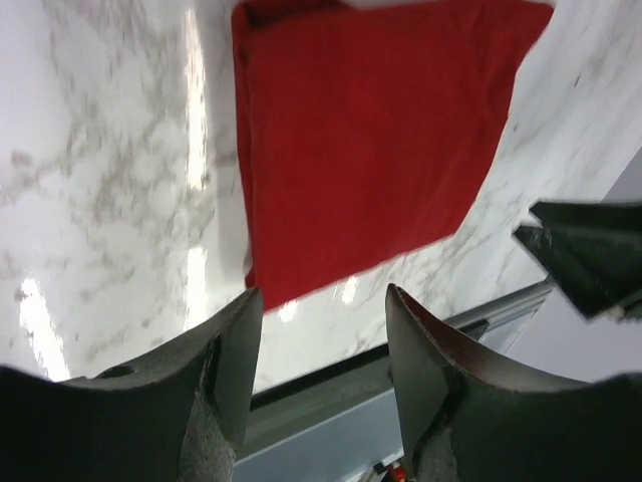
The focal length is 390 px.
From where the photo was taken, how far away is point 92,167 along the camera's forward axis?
0.675 feet

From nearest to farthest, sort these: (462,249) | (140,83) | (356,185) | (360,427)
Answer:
(140,83), (356,185), (462,249), (360,427)

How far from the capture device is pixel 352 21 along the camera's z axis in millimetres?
209

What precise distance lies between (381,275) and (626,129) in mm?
393

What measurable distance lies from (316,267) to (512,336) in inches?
28.52

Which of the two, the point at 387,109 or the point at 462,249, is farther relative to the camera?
the point at 462,249

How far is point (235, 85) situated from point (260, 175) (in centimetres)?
4.9

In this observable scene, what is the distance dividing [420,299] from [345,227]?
26.0cm

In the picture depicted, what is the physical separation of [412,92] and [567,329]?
74.6 cm

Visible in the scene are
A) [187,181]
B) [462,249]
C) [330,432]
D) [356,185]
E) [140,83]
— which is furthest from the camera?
[330,432]

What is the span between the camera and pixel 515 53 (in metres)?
0.296

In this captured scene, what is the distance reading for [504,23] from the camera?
0.273m

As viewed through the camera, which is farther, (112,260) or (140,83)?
(112,260)

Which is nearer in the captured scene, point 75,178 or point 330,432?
point 75,178

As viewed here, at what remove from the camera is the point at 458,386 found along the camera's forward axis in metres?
0.065

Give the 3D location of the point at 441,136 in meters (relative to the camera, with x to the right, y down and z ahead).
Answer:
(0.086, -0.080, 0.294)

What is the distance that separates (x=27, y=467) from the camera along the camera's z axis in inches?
1.46

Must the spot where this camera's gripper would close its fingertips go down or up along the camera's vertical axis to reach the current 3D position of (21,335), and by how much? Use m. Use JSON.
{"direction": "down", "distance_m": 0.041}

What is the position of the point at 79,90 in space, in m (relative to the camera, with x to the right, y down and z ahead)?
(-0.115, -0.071, 0.182)

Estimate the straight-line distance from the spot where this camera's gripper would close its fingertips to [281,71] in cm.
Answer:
11.7

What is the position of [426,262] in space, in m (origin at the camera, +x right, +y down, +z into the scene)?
(0.117, 0.023, 0.458)

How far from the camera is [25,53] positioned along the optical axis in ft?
0.539

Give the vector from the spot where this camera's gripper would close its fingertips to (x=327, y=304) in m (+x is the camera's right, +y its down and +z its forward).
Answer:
(0.003, 0.046, 0.258)

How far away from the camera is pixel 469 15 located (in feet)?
0.837

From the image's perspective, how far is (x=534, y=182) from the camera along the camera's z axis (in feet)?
1.549

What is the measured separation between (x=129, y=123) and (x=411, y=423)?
0.193m

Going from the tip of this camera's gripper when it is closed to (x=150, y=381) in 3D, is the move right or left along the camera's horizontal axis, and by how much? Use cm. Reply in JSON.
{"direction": "left", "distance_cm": 2.5}
